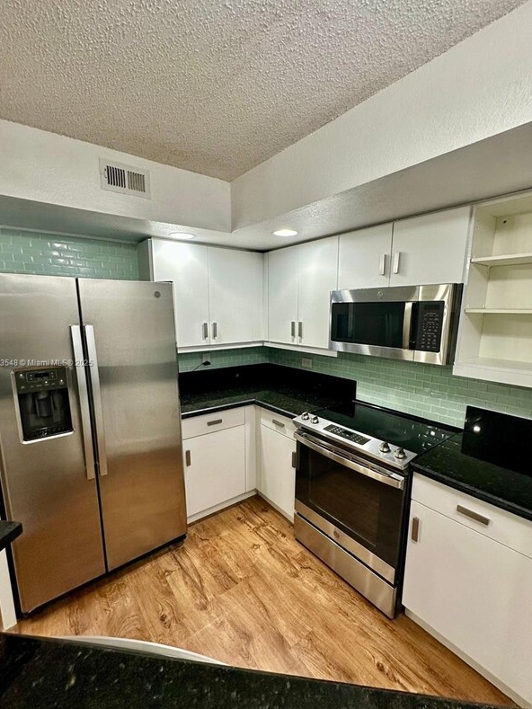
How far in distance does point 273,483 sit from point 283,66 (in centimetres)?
245

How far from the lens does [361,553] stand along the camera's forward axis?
1.77m

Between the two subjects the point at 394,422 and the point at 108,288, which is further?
the point at 394,422

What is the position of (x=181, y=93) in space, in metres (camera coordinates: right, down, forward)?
(-0.34, -1.05, 1.29)

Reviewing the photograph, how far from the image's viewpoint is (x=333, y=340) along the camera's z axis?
2.19 meters

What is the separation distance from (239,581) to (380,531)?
0.95 meters

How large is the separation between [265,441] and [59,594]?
155 cm

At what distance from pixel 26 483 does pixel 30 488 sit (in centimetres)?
3

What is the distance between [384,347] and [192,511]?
5.98 ft

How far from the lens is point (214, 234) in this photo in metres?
2.17

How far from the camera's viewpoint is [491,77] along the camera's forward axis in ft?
3.26

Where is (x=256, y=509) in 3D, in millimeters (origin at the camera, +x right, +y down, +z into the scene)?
(-81, 1305, 2606)

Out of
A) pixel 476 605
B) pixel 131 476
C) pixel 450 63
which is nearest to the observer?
pixel 450 63

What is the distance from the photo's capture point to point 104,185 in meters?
1.67

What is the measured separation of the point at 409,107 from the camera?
1190 millimetres

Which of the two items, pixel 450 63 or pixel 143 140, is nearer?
pixel 450 63

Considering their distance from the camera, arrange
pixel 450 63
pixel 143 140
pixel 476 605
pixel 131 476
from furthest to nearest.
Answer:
pixel 131 476 > pixel 143 140 > pixel 476 605 > pixel 450 63

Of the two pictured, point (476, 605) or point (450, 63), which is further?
point (476, 605)

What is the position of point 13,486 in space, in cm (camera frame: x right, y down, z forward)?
(-127, 67, 155)

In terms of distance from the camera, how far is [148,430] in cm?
195

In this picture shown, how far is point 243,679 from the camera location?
1.67ft

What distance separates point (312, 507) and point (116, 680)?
173 cm

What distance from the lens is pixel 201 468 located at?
2.34m
